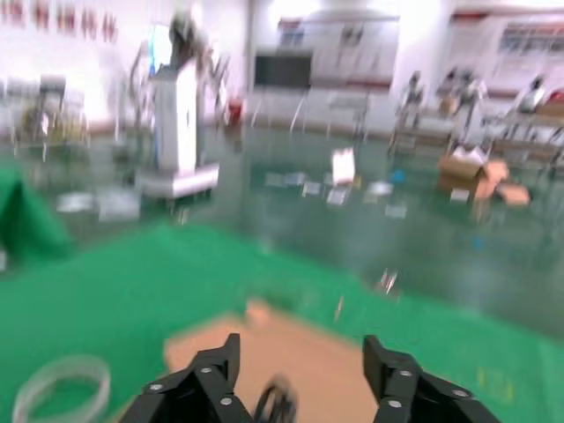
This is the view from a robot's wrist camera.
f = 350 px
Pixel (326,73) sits 22.1 feet from the camera.
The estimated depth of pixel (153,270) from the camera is 2.2 feet.
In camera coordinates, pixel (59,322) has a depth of 1.7 feet.
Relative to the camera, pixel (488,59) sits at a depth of 18.5 feet.
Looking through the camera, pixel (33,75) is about 14.3 feet away.
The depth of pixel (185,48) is 8.3 feet.
